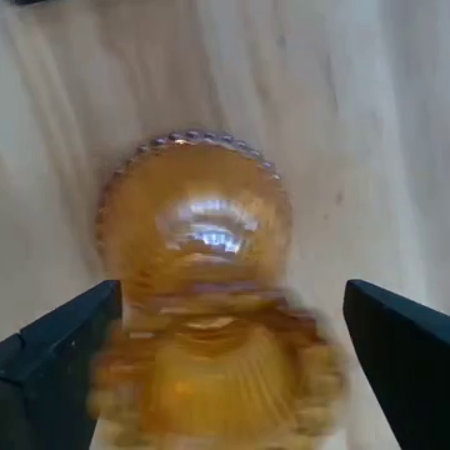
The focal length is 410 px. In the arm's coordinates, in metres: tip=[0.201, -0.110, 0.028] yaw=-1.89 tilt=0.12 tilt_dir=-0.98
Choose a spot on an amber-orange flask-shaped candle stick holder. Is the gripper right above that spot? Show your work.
Amber-orange flask-shaped candle stick holder: at (218, 375)
Spot straight below the gripper: (241, 295)
Error right in the picture: about -0.009 m
Error up in the picture: about -0.007 m
Picture right, in the arm's axes = (cos(yaw), sin(yaw)) = (cos(-1.89), sin(-1.89)) = (-0.314, -0.949)
Picture up, in the arm's axes = (-sin(yaw), cos(yaw)) = (0.949, -0.314)
Move = error right * picture right + error up * picture up = -0.009 * (-0.314, -0.949) + (-0.007) * (0.949, -0.314) = (-0.004, 0.011) m
New position = tip + move = (0.201, -0.110) + (-0.004, 0.011) = (0.197, -0.099) m
Length of the move = sqrt((-0.004)^2 + 0.011^2) = 0.012 m
Lined up (within 0.02 m)? 0.012 < 0.02, so yes
